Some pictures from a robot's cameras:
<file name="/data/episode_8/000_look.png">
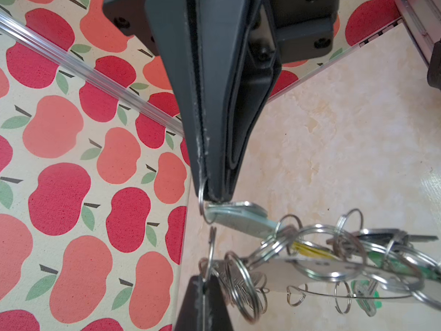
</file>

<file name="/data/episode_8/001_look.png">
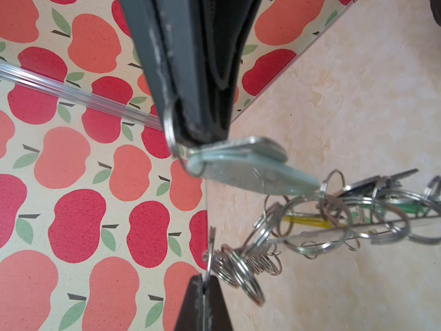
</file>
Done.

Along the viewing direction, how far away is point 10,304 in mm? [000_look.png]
524 millimeters
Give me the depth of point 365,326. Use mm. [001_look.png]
403 millimeters
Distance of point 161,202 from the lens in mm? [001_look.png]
823 millimeters
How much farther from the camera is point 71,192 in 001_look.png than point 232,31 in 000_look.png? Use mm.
595 millimeters
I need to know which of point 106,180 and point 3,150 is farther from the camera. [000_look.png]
point 106,180
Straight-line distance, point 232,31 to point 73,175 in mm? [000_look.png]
739 millimeters
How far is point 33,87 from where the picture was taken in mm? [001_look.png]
708 millimeters
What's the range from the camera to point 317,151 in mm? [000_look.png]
578 millimeters
